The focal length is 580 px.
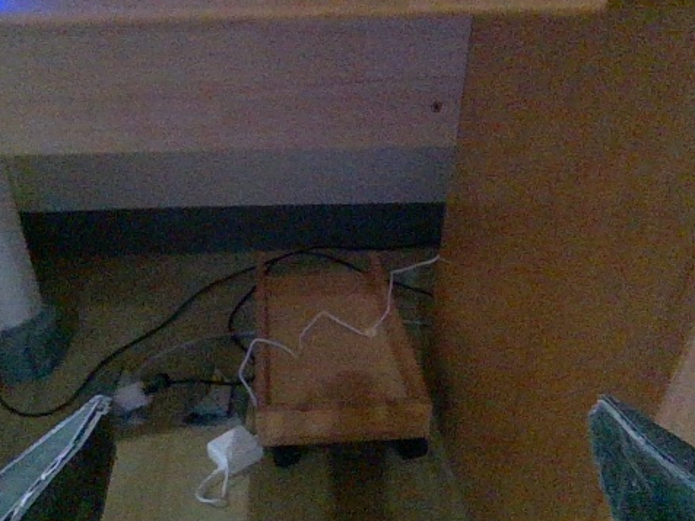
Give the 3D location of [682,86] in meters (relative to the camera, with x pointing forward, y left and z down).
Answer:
(0.347, -0.188, -0.098)

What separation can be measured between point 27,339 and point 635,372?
880 millimetres

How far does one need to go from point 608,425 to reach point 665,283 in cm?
30.6

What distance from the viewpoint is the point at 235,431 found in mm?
838

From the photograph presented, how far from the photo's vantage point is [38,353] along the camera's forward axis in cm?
92.1

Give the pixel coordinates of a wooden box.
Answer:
[345,355]

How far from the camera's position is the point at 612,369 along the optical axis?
416 mm

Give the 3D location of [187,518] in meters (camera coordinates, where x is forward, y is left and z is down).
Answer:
(0.746, 0.214, 0.346)

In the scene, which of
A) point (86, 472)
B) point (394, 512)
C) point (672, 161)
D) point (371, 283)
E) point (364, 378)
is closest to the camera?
point (86, 472)

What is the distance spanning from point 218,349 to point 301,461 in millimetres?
275

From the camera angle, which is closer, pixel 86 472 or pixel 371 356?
pixel 86 472

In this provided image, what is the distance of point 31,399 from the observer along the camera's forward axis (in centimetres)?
88.8

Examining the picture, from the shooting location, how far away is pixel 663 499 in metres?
0.085

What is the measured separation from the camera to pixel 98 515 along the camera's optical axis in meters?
0.088

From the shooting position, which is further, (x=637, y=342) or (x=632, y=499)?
(x=637, y=342)

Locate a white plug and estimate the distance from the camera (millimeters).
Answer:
[235, 447], 818 millimeters

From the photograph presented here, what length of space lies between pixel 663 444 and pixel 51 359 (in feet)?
3.372

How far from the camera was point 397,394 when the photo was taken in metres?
0.881

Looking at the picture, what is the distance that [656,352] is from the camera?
1.216 feet
